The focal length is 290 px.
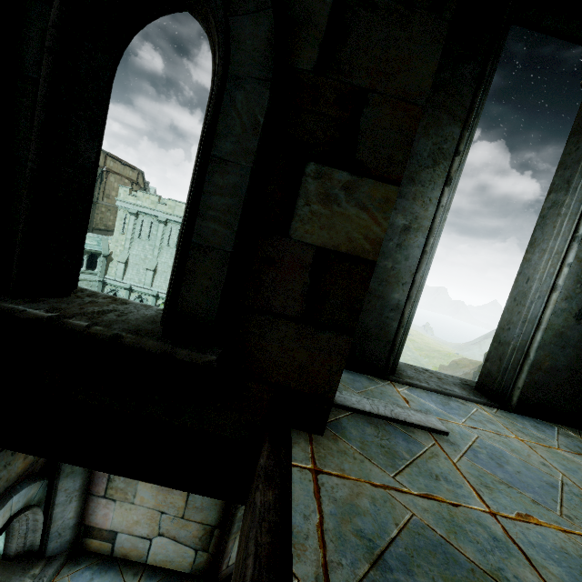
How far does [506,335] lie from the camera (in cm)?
315

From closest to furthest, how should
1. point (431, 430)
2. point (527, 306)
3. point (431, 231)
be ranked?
1. point (431, 430)
2. point (431, 231)
3. point (527, 306)

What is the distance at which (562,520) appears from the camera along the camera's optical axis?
1.58 metres

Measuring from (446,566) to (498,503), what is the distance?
697 millimetres

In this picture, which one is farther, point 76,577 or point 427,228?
point 76,577

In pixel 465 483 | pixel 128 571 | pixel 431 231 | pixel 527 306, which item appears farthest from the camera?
pixel 128 571

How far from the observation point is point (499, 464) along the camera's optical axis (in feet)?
6.47

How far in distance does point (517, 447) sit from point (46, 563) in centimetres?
496

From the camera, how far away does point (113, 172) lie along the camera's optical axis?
3741cm

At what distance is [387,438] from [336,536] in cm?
91

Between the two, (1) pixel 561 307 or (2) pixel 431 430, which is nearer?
(2) pixel 431 430

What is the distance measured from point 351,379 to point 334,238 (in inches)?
65.2

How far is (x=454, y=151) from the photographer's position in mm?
2699

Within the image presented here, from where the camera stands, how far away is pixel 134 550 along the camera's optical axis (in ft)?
11.9

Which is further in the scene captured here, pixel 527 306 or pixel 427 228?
pixel 527 306

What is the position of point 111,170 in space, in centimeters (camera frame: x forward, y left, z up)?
(3697, 2282, 1531)

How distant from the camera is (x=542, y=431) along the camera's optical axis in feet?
9.05

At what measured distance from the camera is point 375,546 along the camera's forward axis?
113cm

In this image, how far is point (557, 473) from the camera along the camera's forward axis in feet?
6.77

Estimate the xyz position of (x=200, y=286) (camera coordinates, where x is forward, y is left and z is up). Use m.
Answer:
(1.58, 0.49, 0.02)

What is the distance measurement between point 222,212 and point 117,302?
1.04 m

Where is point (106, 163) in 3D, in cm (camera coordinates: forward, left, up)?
(3612, 2286, 1586)

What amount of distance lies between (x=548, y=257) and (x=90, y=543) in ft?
20.3
